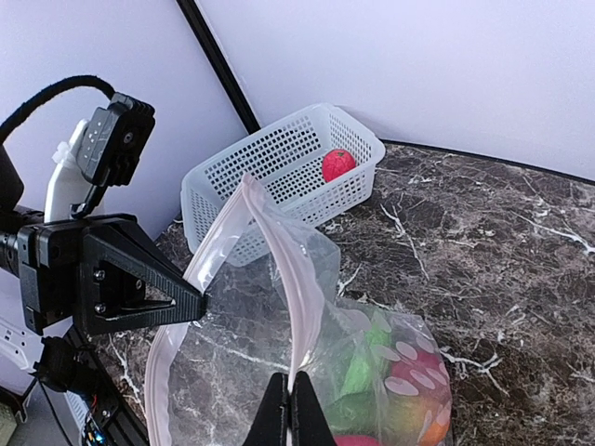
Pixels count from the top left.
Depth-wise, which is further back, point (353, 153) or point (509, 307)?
point (353, 153)
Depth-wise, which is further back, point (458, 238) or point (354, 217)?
point (354, 217)
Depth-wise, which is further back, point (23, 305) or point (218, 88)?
point (218, 88)
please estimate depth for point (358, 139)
approximately 53.8 cm
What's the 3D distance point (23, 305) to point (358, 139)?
approximately 52.5 cm
